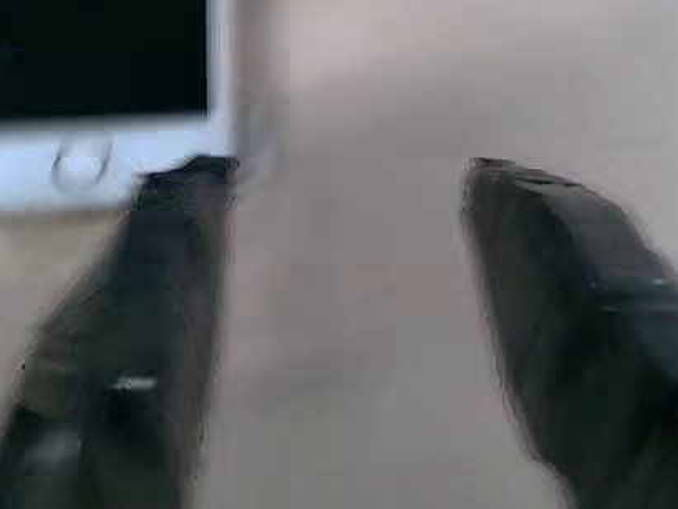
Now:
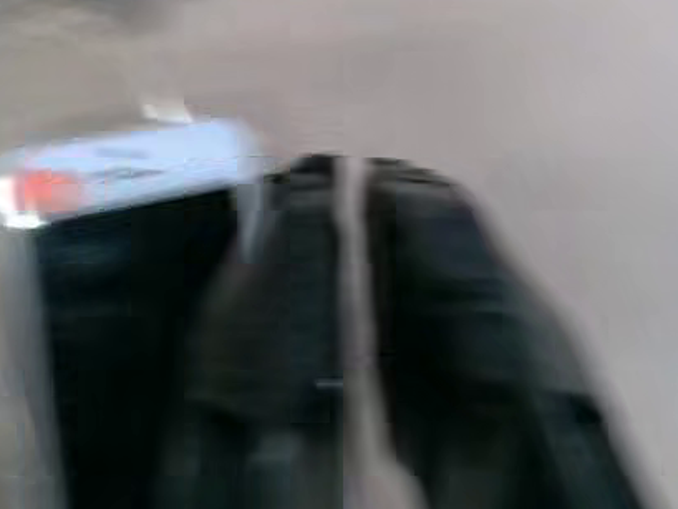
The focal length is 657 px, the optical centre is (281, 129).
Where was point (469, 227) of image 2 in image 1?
on the gripper
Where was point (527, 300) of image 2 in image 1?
on the gripper
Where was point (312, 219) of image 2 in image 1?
on the gripper
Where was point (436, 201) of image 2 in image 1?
on the gripper
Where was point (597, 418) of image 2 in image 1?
on the gripper
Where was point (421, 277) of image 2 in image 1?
on the gripper
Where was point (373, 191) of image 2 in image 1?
on the gripper
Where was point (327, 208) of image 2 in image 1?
on the gripper
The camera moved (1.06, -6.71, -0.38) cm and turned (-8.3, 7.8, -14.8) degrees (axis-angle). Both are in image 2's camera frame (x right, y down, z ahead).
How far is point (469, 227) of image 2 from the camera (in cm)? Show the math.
In image 1: it moves with the camera, so can't triangulate
Depth ~ 7.2 cm
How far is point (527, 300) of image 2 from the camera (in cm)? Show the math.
In image 1: it moves with the camera, so can't triangulate
Depth ~ 6.4 cm
